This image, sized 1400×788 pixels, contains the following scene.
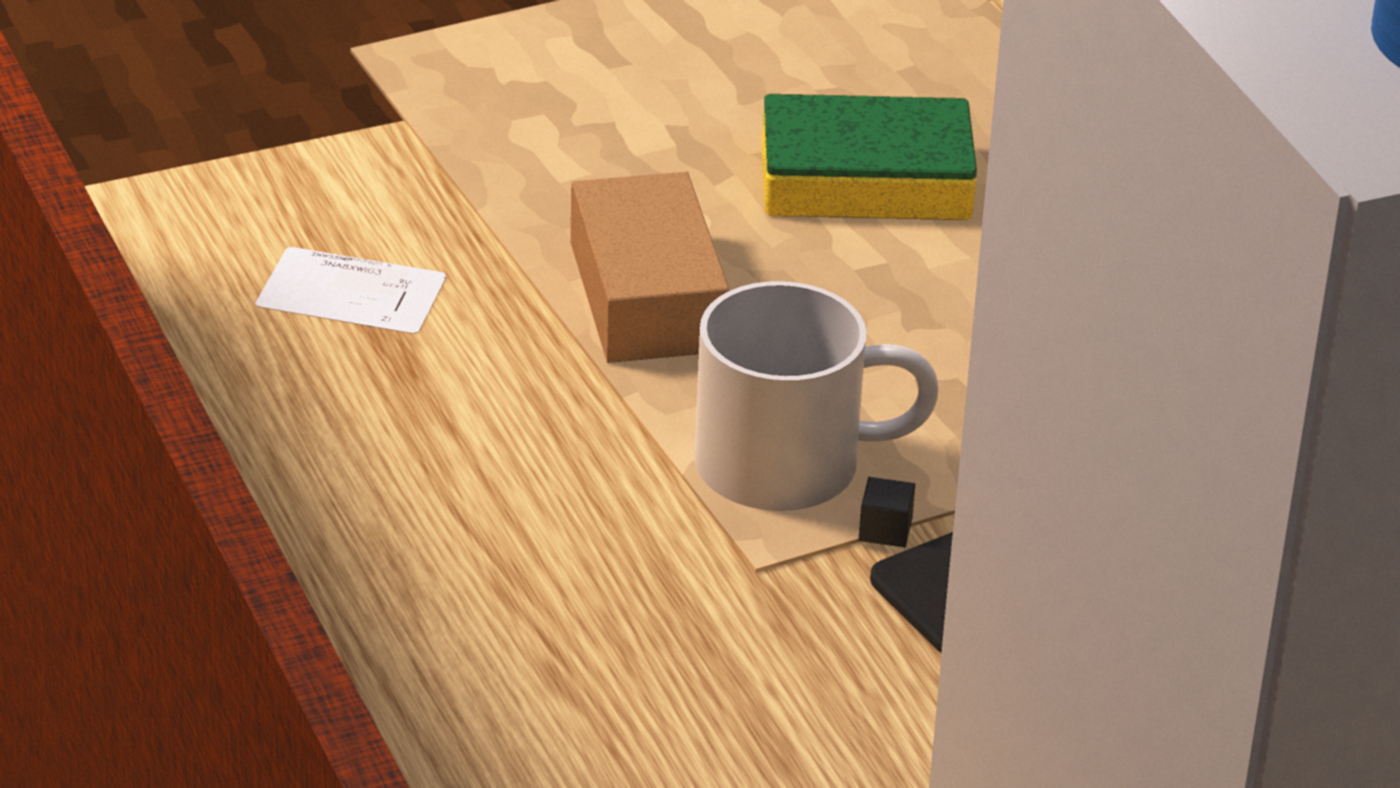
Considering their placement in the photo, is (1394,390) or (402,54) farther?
(402,54)

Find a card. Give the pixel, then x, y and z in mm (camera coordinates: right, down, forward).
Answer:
(351, 290), at (-178, -53, 2002)

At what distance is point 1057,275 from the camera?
1423 millimetres

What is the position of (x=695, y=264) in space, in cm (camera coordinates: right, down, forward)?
(-0.2, -6.5, 195.9)

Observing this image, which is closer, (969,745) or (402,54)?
(969,745)

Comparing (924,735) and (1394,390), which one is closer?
(1394,390)

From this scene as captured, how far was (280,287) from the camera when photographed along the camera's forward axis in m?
2.002

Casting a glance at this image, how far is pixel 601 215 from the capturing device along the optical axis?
199.0 centimetres

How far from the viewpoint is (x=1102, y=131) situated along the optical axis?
53.64 inches

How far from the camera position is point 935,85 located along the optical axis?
2171 millimetres

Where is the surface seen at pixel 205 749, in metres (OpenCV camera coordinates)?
(-0.184, 0.132, 1.460)

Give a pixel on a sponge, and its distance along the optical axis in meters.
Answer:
[868, 157], 2.054 meters

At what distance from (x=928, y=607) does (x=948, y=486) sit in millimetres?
98

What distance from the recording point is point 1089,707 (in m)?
1.475

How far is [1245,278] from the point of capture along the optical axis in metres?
1.283

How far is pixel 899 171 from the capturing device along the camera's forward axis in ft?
6.713

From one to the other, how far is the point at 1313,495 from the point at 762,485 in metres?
0.605

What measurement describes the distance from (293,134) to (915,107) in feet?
4.097

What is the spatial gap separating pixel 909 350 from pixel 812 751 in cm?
22.2
